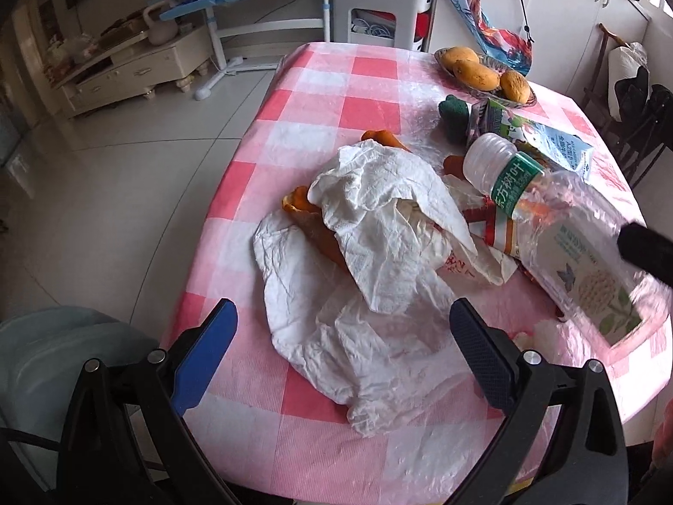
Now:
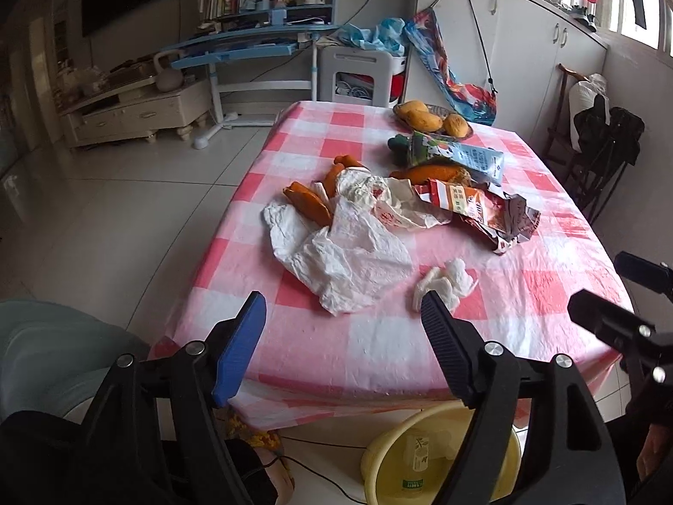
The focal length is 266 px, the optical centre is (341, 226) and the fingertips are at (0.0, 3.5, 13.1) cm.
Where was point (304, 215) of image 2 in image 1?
[318, 249]
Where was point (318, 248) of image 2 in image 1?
[347, 346]
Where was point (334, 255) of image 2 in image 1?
[369, 359]
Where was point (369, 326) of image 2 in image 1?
[415, 441]
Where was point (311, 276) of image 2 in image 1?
[335, 385]
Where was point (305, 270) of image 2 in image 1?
[325, 378]
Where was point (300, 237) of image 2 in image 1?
[313, 295]
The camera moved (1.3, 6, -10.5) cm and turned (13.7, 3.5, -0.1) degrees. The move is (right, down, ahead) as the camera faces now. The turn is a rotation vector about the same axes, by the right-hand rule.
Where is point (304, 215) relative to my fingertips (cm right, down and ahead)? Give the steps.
Match in image 1: (318, 249)
Lens distortion: small
Without the rotation = (318, 249) rotated by (-13.7, -3.5, 0.1) degrees = (300, 316)
Shift in y = 316 - 215 = 101 px
Pixels from centre = 316 - 226 = 90 px
Depth = (focal length × move down - pixels from centre × move ahead) / shift = (266 × 6 - 90 × (-10.5)) / 101 = (1596 - (-945)) / 101 = 2541 / 101 = 25.2 cm
Right of the camera = (x - centre x) × depth / focal length = (304 - 341) × 25.2 / 266 = -3.5 cm
Down from the camera = (y - centre y) × depth / focal length = (215 - 226) × 25.2 / 266 = -1.0 cm
Offset = (right, down, depth) - fingertips = (-3.5, -1.0, 25.2) - (0.0, 3.5, 13.1) = (-3.5, -4.5, 12.1) cm
Between the fingers? no
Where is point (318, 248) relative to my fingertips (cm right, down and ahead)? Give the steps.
Match in image 1: (347, 346)
Lens distortion: small
Without the rotation = (347, 346) rotated by (-13.7, -3.5, 0.1) degrees = (330, 434)
Shift in y = 434 - 248 = 186 px
Pixels from centre = 434 - 226 = 208 px
Depth = (focal length × move down - pixels from centre × move ahead) / shift = (266 × 6 - 208 × (-10.5)) / 186 = (1596 - (-2184)) / 186 = 3780 / 186 = 20.3 cm
Right of the camera = (x - centre x) × depth / focal length = (318 - 341) × 20.3 / 266 = -1.8 cm
Down from the camera = (y - centre y) × depth / focal length = (248 - 226) × 20.3 / 266 = 1.7 cm
Offset = (right, down, depth) - fingertips = (-1.8, 1.7, 20.3) - (0.0, 3.5, 13.1) = (-1.8, -1.8, 7.2) cm
Between the fingers? no
